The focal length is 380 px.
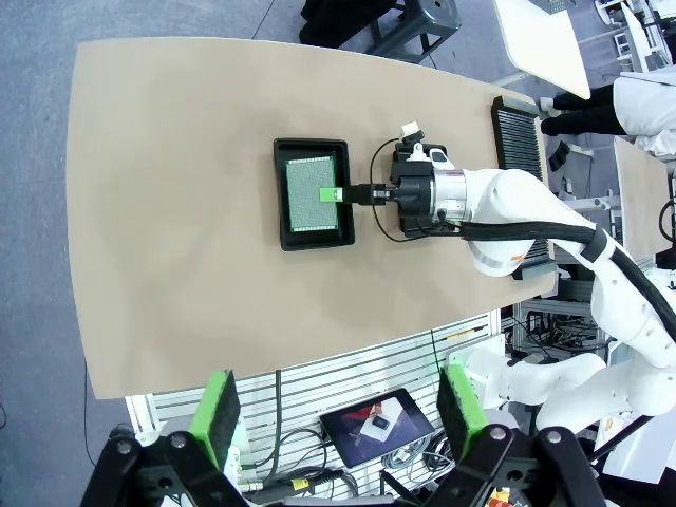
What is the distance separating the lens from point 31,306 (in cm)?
108.9

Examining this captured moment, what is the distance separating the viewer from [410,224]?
772 millimetres

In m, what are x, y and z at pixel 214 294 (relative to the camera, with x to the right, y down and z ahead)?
(-0.199, 0.057, 0.595)

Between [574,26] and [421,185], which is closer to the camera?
[421,185]

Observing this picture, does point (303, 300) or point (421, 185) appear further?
point (303, 300)

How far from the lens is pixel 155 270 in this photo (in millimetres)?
548

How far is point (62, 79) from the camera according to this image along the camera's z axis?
3.550 feet

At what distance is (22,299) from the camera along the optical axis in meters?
1.072

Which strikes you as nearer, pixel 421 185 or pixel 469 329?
pixel 421 185

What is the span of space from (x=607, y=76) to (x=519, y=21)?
13.061 ft

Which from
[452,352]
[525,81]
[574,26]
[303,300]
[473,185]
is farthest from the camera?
[574,26]

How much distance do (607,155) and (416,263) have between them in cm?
357.8

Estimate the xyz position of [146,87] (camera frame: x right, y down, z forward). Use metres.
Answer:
(-0.313, -0.281, 0.524)

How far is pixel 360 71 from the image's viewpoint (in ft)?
2.336

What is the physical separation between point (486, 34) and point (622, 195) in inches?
59.40

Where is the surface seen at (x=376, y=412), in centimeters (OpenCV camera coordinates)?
(9.3, 37.0, 86.7)

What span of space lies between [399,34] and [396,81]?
104.2 cm

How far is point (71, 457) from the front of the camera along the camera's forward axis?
1144 mm

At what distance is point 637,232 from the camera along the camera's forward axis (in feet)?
4.915

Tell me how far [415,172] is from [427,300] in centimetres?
32.9

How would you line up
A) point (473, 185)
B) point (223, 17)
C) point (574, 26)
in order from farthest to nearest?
point (574, 26)
point (223, 17)
point (473, 185)

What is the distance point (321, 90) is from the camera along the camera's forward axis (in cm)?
67.3

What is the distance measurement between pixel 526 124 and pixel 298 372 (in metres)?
0.892
